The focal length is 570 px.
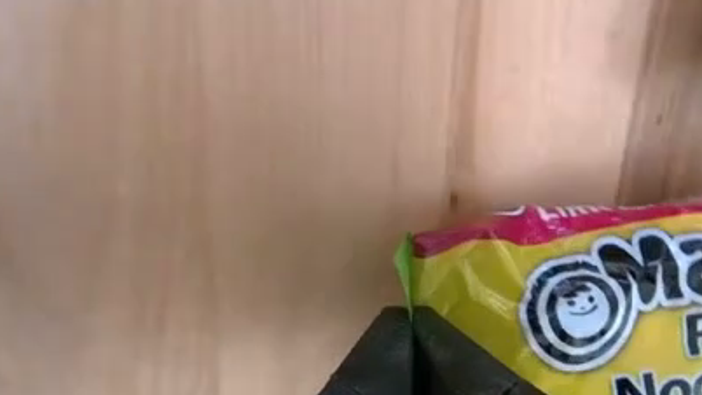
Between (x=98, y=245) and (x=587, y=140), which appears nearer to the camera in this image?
(x=98, y=245)

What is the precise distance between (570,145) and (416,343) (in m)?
0.058

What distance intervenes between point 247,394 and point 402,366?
4.0cm

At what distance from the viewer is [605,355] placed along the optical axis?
10.1 centimetres

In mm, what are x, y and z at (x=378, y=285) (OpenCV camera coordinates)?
(5, 17, 108)

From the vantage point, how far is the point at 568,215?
0.109m

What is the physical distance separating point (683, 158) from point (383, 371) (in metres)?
0.100

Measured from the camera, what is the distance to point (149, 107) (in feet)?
0.281

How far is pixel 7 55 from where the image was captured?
0.077 m

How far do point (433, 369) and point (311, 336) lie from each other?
0.034 metres

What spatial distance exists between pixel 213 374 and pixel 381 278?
3.6cm

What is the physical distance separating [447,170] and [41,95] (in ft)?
0.224

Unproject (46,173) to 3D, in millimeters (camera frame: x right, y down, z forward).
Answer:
(-44, -3, 82)

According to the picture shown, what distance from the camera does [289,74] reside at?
0.304 feet

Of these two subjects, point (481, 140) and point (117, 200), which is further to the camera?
point (481, 140)

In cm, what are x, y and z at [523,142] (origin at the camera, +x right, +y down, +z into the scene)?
(3.4, -1.1, 11.4)

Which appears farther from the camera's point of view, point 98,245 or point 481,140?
point 481,140

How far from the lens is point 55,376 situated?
0.089 meters

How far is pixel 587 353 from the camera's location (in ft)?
0.330

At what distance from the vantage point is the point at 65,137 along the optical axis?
0.270 feet

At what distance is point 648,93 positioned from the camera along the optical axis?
4.87 inches
